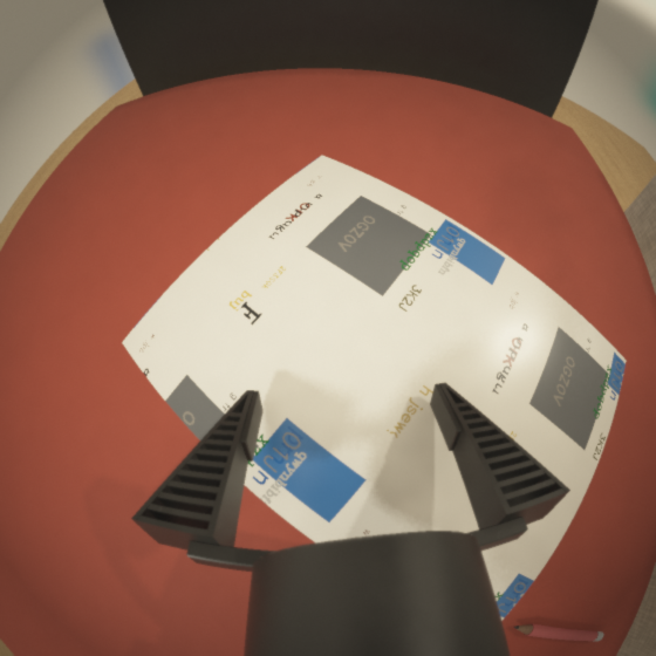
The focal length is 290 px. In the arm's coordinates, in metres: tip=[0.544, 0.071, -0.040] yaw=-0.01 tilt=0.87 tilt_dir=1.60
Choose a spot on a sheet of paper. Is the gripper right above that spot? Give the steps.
Sheet of paper: at (367, 357)
Where the gripper would land, going straight down: (347, 402)
Offset right in the picture ≈ 0.011 m
Offset up in the picture ≈ 0.023 m
Picture right, in the arm's axes = (cos(yaw), sin(yaw)) = (cos(-0.01), sin(-0.01)) = (1.000, -0.010)
Picture up, in the arm's axes = (-sin(yaw), cos(yaw)) = (0.010, 1.000)
Move = offset right × picture right + offset up × picture up = 0.011 × (1.000, -0.010) + 0.023 × (0.010, 1.000) = (0.011, 0.023) m
Target = tip + move = (0.544, 0.071) + (0.011, 0.023) = (0.555, 0.094) m
Distance to move = √(0.011² + 0.023²) = 0.025 m
Lined up (within 0.02 m)? 0.025 ≥ 0.02, so no
